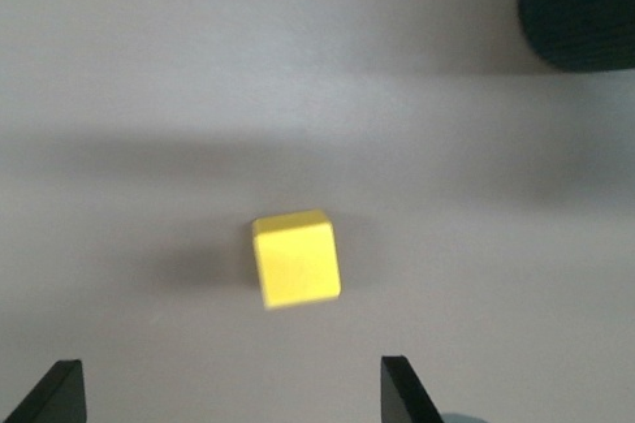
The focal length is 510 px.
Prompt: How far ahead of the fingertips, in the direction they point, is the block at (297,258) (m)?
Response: About 0.160 meters along the axis.

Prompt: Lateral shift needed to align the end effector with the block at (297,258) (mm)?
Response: Best guess: 32 millimeters to the right.

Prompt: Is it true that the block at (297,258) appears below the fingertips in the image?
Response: No.

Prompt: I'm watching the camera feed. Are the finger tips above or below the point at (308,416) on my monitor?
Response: The finger tips appear above the point at (308,416) in the photo.

